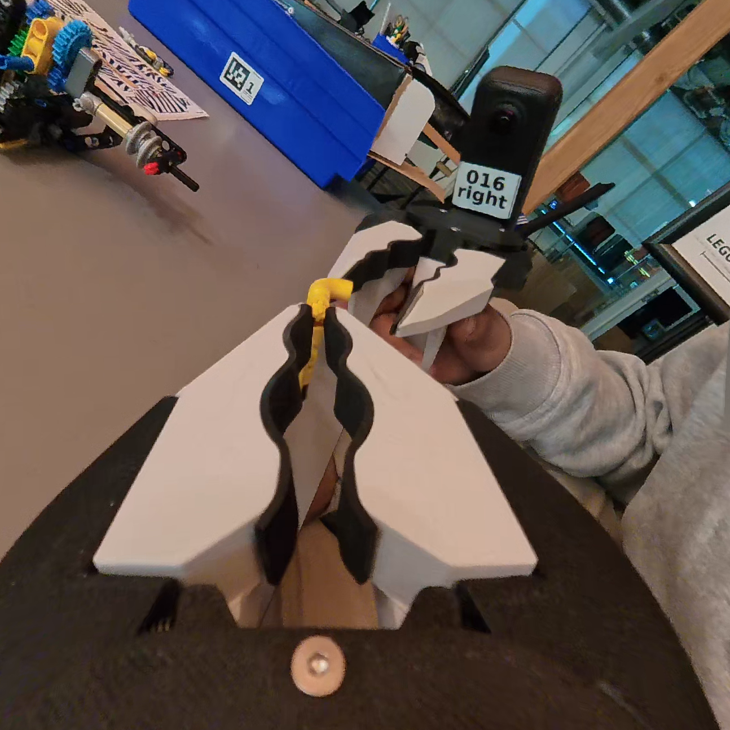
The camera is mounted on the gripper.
1. The surface at <273, 360> further away than the surface at <694, 290>? True or false?
False.
2. whats closer to the camera the surface at <167, 313> or the surface at <433, 184>
The surface at <167, 313>.
3. Who is nearer to the camera, the surface at <476, 146> or the surface at <48, 152>?
The surface at <48, 152>.
4. Where along the depth axis is the surface at <65, 60>, counting from the camera?
19.0 cm.
5. Based on this photo, what's the distance between the surface at <433, 184> and the surface at <273, 360>?
64.8 cm.
